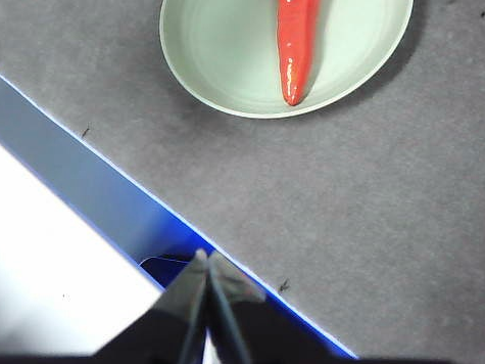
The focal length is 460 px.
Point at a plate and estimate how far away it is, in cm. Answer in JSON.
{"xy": [227, 26], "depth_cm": 40.1}
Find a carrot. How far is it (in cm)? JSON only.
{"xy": [298, 16], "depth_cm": 34.8}
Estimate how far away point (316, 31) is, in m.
0.371
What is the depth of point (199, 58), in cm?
39.9
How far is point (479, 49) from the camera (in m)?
0.333
